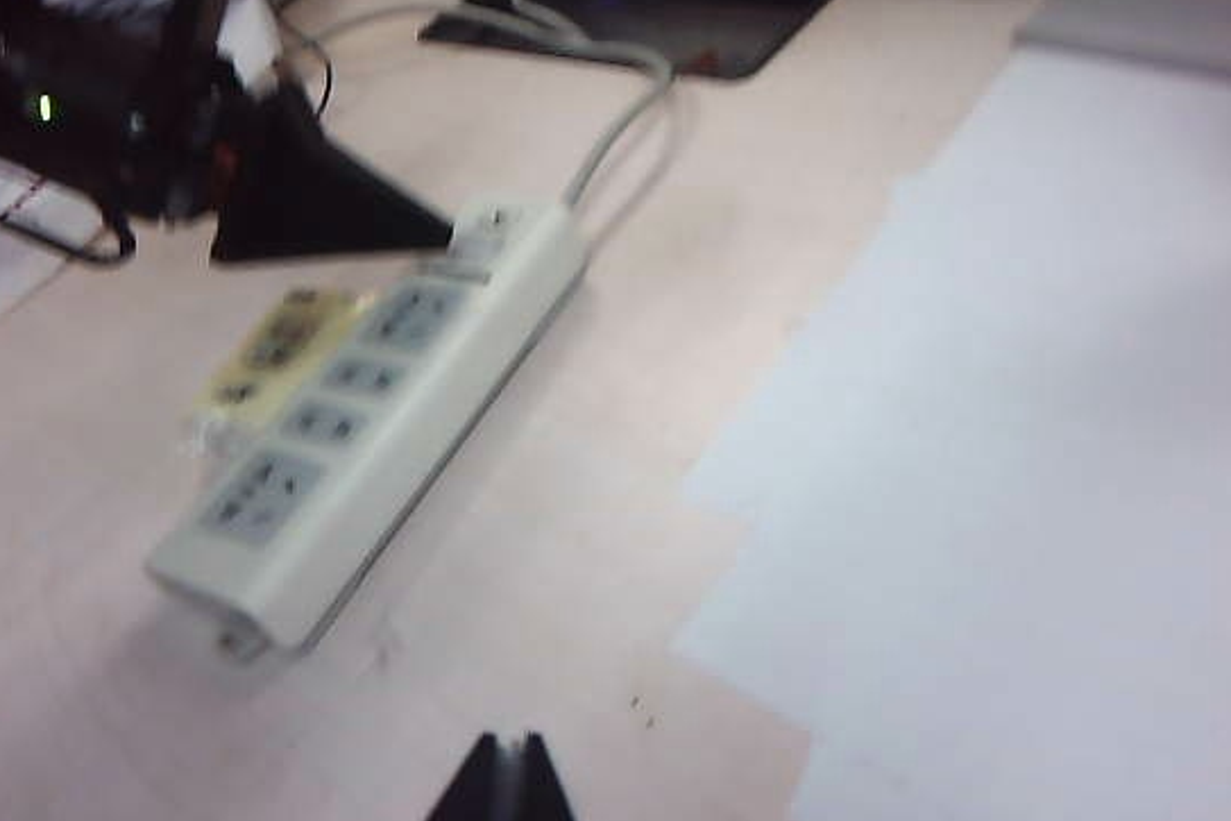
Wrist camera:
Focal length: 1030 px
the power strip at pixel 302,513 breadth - 5.8 cm.
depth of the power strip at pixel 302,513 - 33.0 cm.
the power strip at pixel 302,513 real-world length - 19.6 cm.
